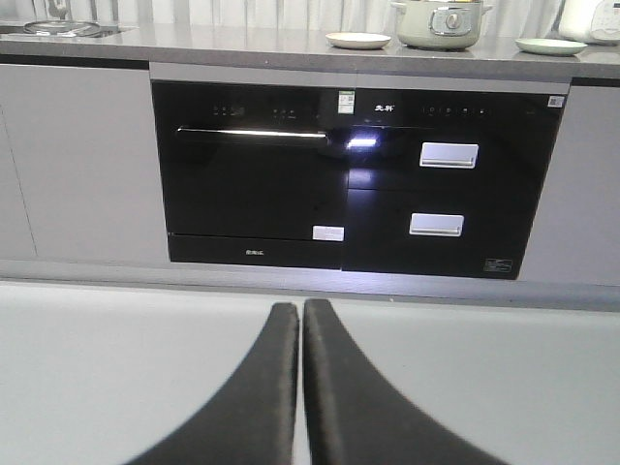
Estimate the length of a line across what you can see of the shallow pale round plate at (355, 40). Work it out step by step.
True span ≈ 17.2 cm
Opposite edges: (327, 39), (387, 42)
Span in pixels = √((387 - 327)² + (42 - 39)²) = 60 px
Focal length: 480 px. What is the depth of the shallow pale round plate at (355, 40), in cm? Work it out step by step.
Depth = focal length × true span / span in pixels = 480 × 17.2 / 60 = 137.6 cm
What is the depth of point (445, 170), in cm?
144.7
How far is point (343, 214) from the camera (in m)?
1.526
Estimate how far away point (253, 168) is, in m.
1.464
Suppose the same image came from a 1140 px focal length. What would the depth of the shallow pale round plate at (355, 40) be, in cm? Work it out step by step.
Depth = focal length × true span / span in pixels = 1140 × 17.2 / 60 = 326.8 cm
